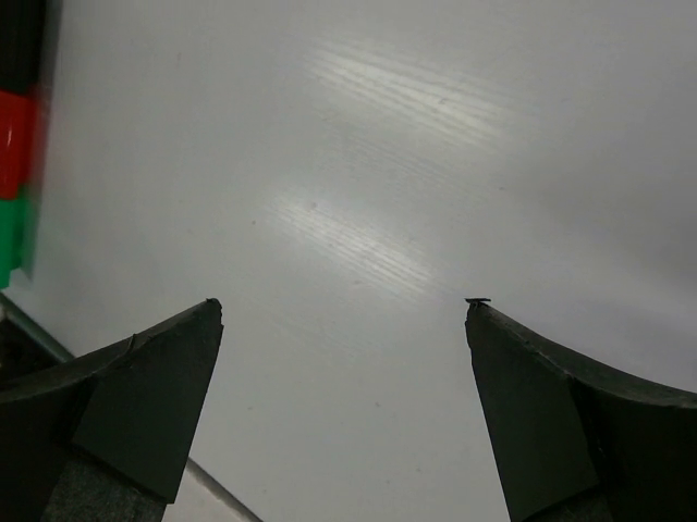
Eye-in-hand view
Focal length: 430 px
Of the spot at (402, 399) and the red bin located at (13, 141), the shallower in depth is the spot at (402, 399).
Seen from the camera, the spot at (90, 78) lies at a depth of 43.4cm.
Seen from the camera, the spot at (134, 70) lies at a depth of 40.4cm.
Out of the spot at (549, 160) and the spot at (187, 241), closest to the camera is the spot at (549, 160).
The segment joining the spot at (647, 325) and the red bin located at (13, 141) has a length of 61.0cm.
